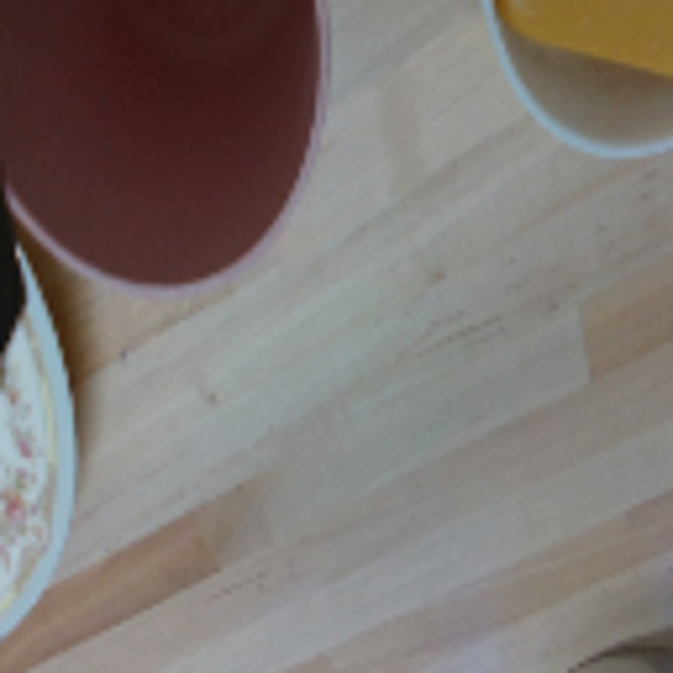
Camera distance of point (155, 538)?
Answer:
32.4 cm
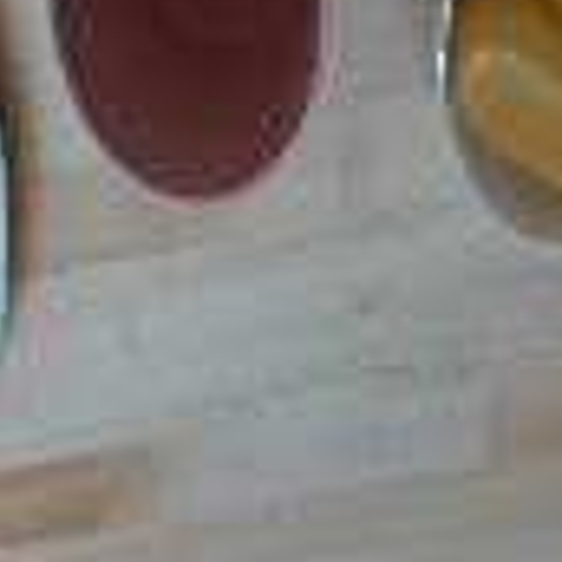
Camera distance of point (29, 88)?
Answer:
33.3 cm
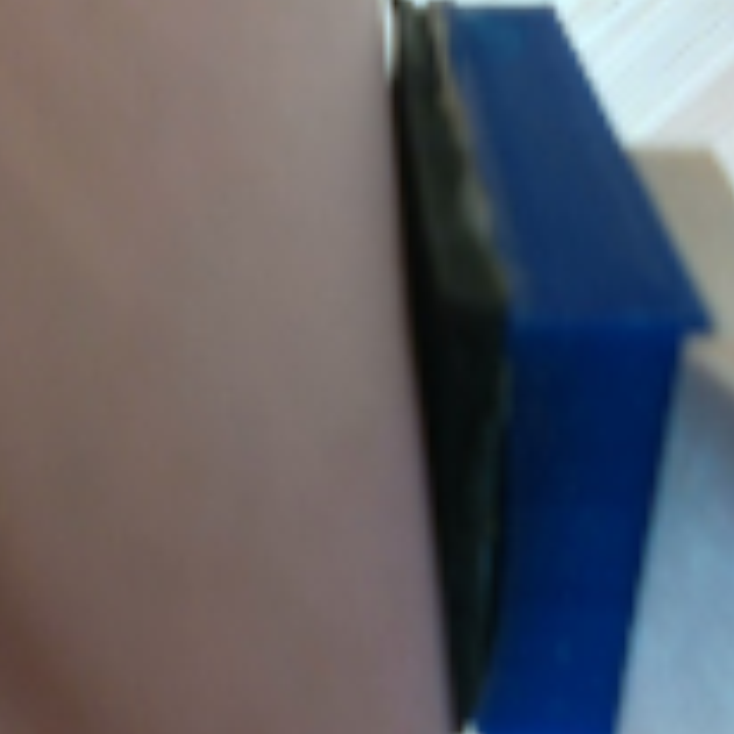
Camera distance of point (709, 24)?
Answer:
30.5 cm
